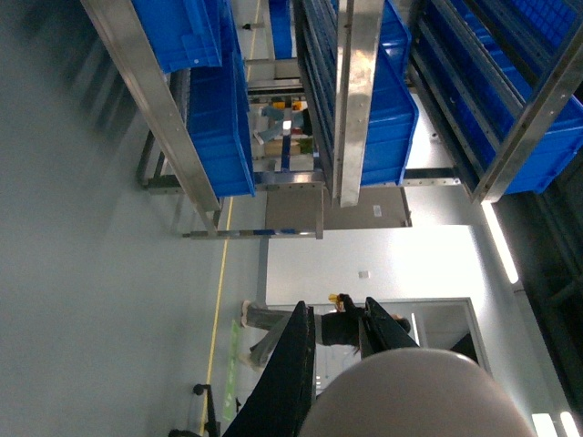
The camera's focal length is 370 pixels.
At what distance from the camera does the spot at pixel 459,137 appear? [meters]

roughly 1.512 meters

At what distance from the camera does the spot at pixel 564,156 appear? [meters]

roughly 1.234 meters

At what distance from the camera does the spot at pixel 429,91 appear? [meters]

roughly 1.749 meters

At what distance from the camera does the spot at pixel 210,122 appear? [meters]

roughly 1.220 meters

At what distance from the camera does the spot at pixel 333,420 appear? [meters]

roughly 0.066 meters

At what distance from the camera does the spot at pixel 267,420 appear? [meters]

roughly 0.071 meters

